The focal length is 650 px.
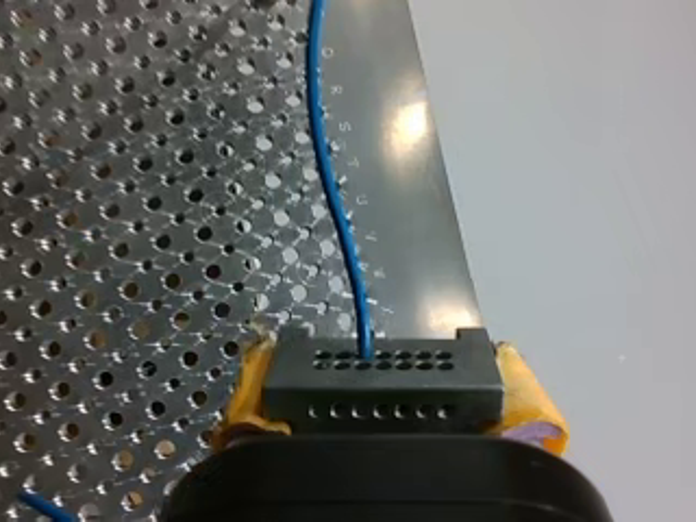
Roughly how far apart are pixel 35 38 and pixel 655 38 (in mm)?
341

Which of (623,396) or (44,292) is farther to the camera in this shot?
(623,396)

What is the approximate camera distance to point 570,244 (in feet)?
1.22

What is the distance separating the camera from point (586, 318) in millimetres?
370

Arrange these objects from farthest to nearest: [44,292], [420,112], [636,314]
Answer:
[636,314] → [420,112] → [44,292]

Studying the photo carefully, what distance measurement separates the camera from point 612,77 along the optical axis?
0.38 meters

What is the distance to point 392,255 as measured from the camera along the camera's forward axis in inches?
13.50

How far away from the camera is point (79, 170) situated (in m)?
0.32

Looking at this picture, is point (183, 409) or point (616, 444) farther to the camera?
point (616, 444)

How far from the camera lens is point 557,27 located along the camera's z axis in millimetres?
378

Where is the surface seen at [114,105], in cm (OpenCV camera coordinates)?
(-11.5, -7.6, 33.1)

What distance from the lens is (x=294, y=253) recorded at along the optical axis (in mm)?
336

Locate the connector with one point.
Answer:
(383,381)

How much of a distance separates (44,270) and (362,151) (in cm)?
16.6

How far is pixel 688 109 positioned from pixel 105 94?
1.077 feet

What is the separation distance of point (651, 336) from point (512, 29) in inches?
7.64

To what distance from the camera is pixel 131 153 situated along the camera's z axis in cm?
32.8

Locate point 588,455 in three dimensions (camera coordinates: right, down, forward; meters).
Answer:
(0.136, 0.111, 0.365)
